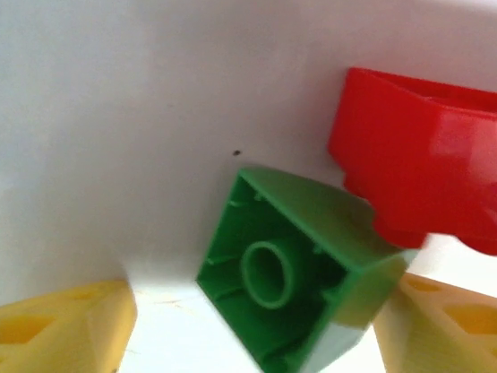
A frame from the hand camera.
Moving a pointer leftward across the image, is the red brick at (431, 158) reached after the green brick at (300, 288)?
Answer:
No.
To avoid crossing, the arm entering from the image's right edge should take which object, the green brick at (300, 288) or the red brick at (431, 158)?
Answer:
The red brick.
